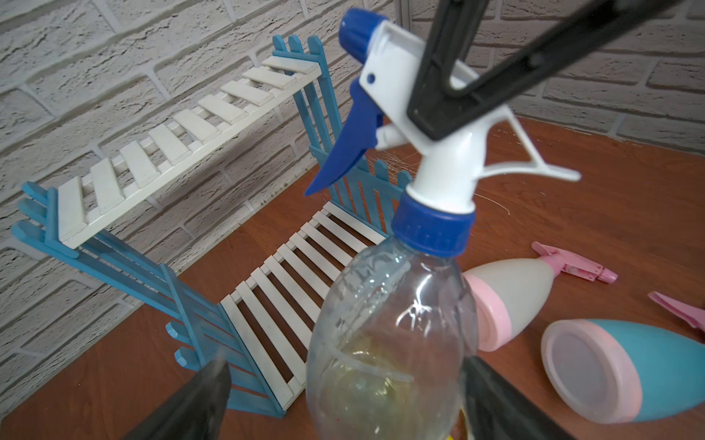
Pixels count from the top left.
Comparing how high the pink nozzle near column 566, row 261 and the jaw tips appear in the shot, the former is higher.
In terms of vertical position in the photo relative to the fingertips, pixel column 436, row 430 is further down.
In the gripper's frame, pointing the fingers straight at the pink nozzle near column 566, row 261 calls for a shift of 11.7 in to the right and 4.0 in down.
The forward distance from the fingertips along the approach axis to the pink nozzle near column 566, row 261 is 8.4 in.
